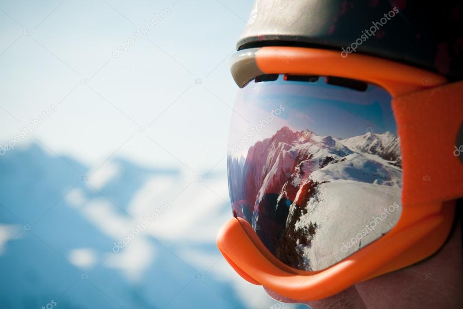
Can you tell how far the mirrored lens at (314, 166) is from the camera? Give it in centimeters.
Roughly 29.6 centimeters.

